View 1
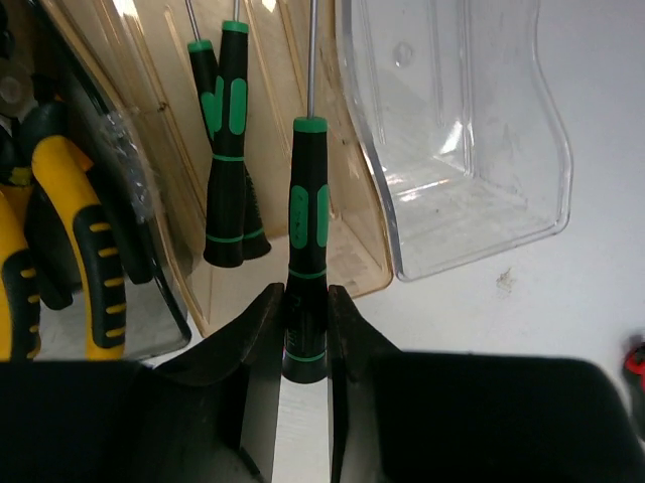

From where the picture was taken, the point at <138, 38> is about 0.157 meters away.
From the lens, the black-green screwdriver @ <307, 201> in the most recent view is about 0.121 meters away.
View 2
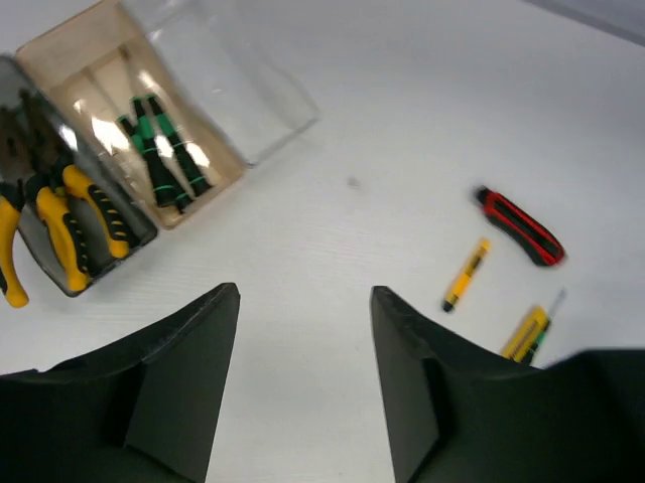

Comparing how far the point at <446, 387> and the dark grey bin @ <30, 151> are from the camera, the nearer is the point at <446, 387>.
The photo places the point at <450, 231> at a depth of 0.461 meters.
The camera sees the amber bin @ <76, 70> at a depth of 0.327 meters.
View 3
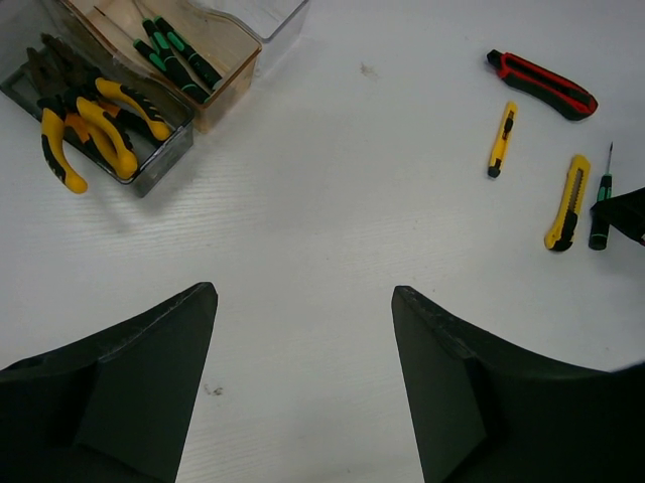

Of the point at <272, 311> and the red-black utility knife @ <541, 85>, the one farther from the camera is the red-black utility knife @ <541, 85>.
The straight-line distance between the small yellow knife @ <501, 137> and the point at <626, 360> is 0.299 meters.
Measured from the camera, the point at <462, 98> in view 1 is 0.198 meters away.
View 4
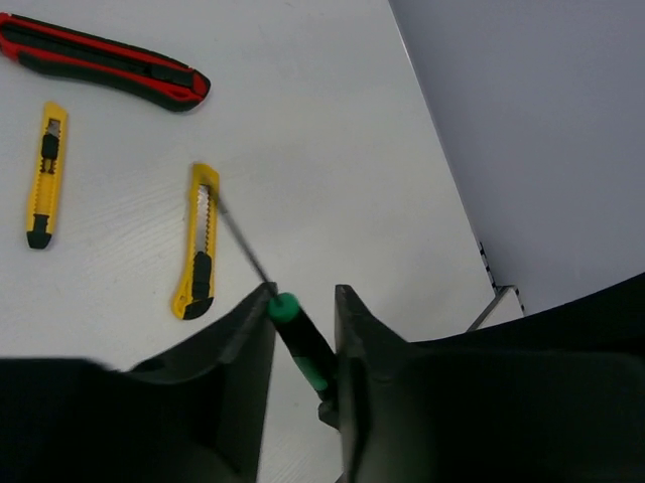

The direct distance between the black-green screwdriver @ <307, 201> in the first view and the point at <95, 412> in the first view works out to 0.093 meters.
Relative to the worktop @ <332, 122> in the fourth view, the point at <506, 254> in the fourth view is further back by 0.195 meters.
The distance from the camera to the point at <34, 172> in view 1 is 0.131 meters.
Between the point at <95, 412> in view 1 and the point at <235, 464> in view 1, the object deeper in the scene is the point at <235, 464> in view 1.
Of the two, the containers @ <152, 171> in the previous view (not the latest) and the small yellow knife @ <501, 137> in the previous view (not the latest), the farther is the small yellow knife.
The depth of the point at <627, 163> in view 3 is 0.494 meters.
